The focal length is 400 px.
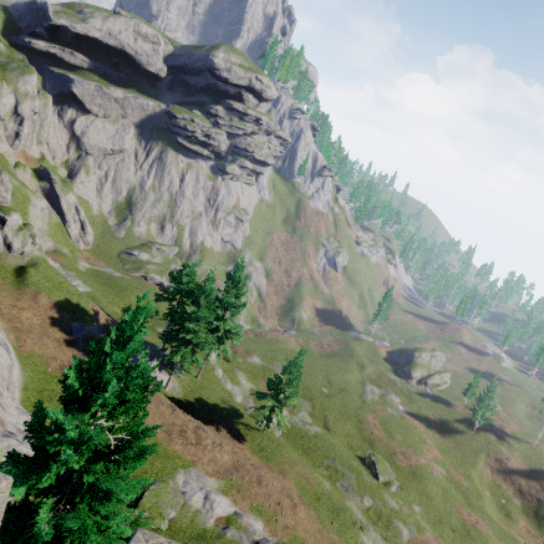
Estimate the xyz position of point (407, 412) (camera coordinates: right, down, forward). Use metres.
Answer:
(23.27, 23.44, 68.34)

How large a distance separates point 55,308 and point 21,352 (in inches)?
246

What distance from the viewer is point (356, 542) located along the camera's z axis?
3612cm

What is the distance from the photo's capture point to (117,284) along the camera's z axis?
63.1 metres

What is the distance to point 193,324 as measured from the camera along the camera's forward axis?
132 feet

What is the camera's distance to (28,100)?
6392 centimetres

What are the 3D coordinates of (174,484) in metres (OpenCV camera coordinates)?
(-6.08, 13.65, 28.64)

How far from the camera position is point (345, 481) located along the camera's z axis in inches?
1787

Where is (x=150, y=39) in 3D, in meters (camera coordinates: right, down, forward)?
(-22.94, -44.40, 73.93)

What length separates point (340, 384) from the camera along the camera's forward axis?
2712 inches

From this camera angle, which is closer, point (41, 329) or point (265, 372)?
point (41, 329)

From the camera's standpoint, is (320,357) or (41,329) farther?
(320,357)

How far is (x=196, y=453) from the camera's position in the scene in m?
36.3

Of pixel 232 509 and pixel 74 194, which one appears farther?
pixel 74 194

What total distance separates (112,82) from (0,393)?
65.8 m

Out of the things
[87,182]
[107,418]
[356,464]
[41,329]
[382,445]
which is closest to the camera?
[107,418]

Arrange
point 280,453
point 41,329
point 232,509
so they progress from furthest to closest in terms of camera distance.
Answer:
point 280,453 → point 41,329 → point 232,509

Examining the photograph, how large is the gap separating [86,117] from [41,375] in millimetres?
54192

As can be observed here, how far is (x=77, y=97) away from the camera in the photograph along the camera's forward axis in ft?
234

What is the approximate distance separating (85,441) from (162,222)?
70.4 meters

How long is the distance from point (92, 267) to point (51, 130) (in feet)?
86.1

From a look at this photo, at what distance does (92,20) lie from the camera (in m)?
69.8

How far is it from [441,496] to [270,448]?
1037 inches
